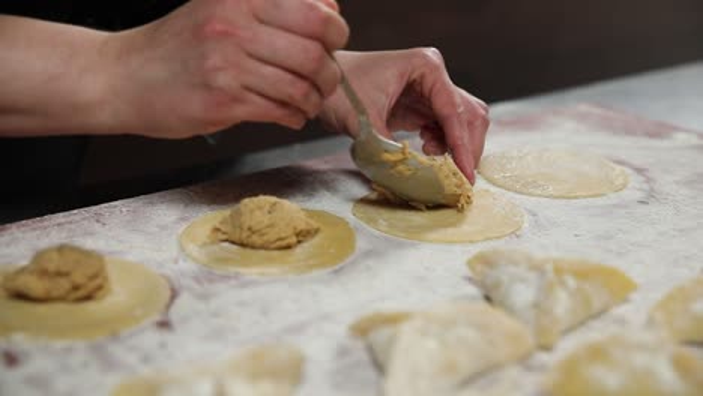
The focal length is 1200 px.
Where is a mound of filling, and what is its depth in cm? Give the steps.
Position in the image: (266, 224)
Edge pixels: (215, 227), (317, 224)
Size in the image = √((317 - 215)² + (227 - 224)²) = 102 px
True size ≈ 5.3 cm
Distance = focal length · true size / size in the image = 1200 · 5.3 / 102 = 62.4 cm
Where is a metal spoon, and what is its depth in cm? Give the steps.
Position in the image: (388, 171)
Edge pixels: (340, 68), (434, 204)
Size in the image = √((434 - 340)² + (204 - 68)²) = 165 px
True size ≈ 9.2 cm
Distance = focal length · true size / size in the image = 1200 · 9.2 / 165 = 66.9 cm
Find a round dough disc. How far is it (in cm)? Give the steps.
Position in the image: (271, 260)
Edge pixels: (182, 248), (355, 246)
Size in the image = √((355 - 182)² + (248 - 246)²) = 173 px
True size ≈ 8.9 cm
Distance = focal length · true size / size in the image = 1200 · 8.9 / 173 = 61.7 cm
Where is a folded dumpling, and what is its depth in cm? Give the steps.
Position in the image: (549, 290)
Edge pixels: (475, 278), (624, 299)
Size in the image = √((624 - 475)² + (299 - 278)²) = 150 px
True size ≈ 7.2 cm
Distance = focal length · true size / size in the image = 1200 · 7.2 / 150 = 57.6 cm
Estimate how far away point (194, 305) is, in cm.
56.6
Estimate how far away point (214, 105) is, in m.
0.61
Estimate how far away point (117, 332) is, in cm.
54.2
